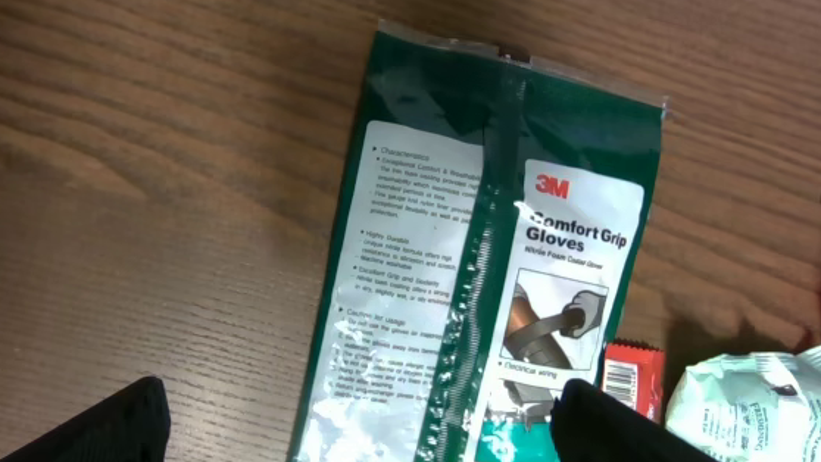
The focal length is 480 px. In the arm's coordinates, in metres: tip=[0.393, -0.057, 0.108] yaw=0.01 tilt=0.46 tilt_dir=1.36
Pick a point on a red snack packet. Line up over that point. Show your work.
Red snack packet: pixel (634, 364)
Going straight down, the gripper lands at: (332, 314)
Error right in the picture ≈ 0.142 m
Error up in the picture ≈ -0.025 m
Picture right, in the arm's axes = (cos(yaw), sin(yaw)) = (cos(0.01), sin(0.01)) = (1.000, 0.010)
Picture up, in the arm's axes = (-sin(yaw), cos(yaw)) = (-0.010, 1.000)
Move = error right × picture right + error up × picture up = 0.142 × (1.000, 0.010) + (-0.025) × (-0.010, 1.000) = (0.142, -0.024) m
Target = tip + move = (0.393, -0.057) + (0.142, -0.024) = (0.535, -0.081) m
Length of the move = √(0.142² + (-0.024)²) = 0.144 m
Lined up to begin with (within 0.02 m)? 0.144 ≥ 0.02, so no
